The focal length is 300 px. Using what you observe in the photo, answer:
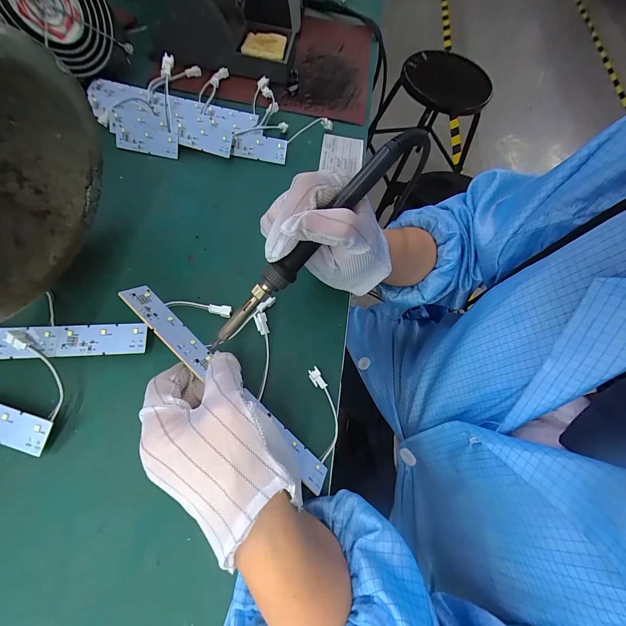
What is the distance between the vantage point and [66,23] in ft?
1.020

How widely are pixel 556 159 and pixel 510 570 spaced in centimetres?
268.1

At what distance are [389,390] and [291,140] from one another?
330 mm

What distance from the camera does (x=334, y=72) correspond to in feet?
1.405

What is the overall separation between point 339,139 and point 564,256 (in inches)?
11.10

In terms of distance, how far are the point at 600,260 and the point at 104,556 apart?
0.370 metres

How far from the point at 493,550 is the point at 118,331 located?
32.8 centimetres

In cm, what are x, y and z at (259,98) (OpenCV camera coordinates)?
(-6.9, -27.6, 38.1)

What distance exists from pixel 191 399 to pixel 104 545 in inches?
4.28

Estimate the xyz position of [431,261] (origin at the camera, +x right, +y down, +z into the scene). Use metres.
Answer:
(0.126, -0.054, 0.312)

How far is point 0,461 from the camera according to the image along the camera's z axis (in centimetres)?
20.4

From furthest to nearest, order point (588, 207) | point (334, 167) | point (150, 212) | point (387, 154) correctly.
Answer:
1. point (334, 167)
2. point (150, 212)
3. point (588, 207)
4. point (387, 154)

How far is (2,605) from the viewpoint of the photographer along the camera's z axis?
0.180 m

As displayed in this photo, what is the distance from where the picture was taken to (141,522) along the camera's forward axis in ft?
0.672

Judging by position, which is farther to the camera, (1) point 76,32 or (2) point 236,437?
(1) point 76,32

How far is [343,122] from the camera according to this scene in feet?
1.252

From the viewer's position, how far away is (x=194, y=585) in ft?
0.636

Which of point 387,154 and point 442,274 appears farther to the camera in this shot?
point 442,274

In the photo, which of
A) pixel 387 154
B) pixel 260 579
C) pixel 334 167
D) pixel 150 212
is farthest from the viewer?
pixel 334 167

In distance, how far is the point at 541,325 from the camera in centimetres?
21.0

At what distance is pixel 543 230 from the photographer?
0.764ft

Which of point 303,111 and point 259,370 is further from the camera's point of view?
point 303,111

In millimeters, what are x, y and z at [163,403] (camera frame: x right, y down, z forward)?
(-90, 55, 178)
